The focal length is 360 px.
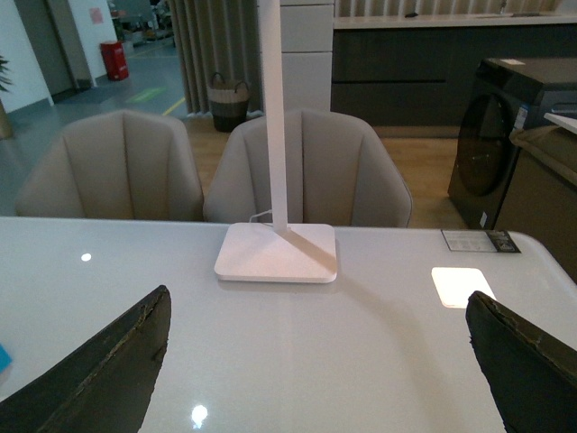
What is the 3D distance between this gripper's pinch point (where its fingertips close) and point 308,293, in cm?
53.1

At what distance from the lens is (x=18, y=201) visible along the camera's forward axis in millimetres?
899

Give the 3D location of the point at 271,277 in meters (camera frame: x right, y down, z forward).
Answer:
(-0.029, 0.099, 0.631)

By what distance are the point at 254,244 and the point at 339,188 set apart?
353 millimetres

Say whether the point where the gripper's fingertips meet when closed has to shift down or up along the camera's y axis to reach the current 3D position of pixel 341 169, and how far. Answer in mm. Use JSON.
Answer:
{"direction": "up", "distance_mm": 158}

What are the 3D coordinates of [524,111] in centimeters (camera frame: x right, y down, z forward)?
(103.3, -47.9, 155.8)

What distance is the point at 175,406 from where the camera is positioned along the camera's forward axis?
0.454 meters

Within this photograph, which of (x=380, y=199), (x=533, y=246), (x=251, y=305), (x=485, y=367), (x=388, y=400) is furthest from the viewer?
(x=380, y=199)

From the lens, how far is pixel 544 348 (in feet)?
0.244

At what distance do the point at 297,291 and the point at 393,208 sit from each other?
1.272 ft

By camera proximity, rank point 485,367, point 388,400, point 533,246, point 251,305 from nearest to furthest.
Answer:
point 485,367 < point 388,400 < point 251,305 < point 533,246

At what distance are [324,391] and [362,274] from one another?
0.244 m

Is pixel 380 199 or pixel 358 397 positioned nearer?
pixel 358 397

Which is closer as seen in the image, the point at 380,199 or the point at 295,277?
the point at 295,277

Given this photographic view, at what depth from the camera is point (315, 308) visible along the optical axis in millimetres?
592

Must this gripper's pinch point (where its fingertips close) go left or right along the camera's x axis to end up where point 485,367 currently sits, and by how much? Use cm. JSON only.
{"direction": "right", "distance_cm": 4.2}

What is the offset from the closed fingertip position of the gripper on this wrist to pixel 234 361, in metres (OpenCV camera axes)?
(-0.084, 0.177, 0.408)

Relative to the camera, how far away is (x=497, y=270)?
66.1cm

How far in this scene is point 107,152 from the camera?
972 mm

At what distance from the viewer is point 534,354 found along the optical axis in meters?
0.075

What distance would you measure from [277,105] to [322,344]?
1.291ft

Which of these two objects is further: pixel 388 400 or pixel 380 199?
pixel 380 199

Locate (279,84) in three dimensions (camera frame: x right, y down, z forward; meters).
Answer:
(-0.014, -0.226, 0.594)

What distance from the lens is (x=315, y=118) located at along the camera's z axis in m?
0.930

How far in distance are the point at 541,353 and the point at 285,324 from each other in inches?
20.14

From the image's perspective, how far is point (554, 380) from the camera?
0.070 m

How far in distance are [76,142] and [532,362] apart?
110.9cm
